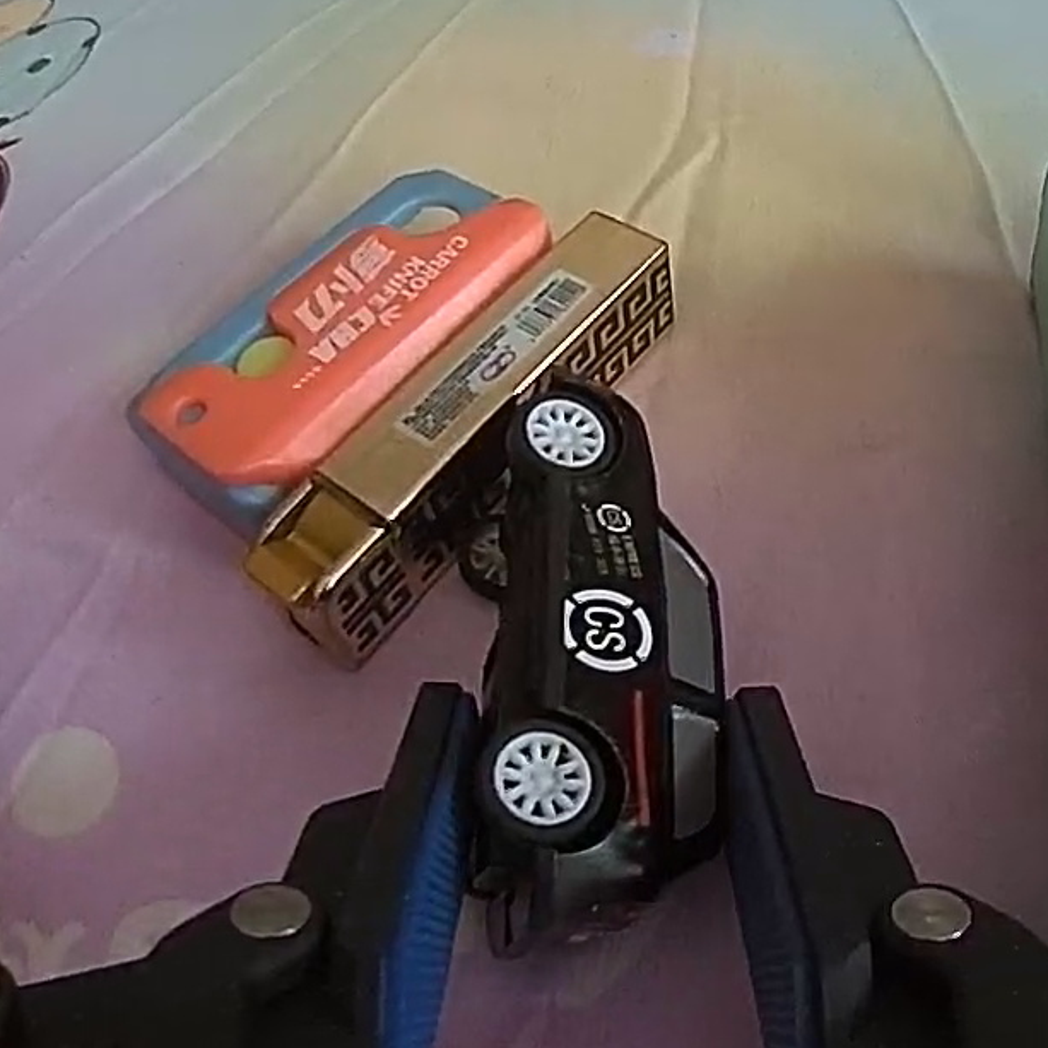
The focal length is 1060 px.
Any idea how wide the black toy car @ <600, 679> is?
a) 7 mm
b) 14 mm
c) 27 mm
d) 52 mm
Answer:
c
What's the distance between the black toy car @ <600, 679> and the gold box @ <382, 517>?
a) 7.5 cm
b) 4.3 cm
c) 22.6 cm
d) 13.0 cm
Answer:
b
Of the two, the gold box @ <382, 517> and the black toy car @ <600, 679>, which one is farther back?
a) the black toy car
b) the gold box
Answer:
b
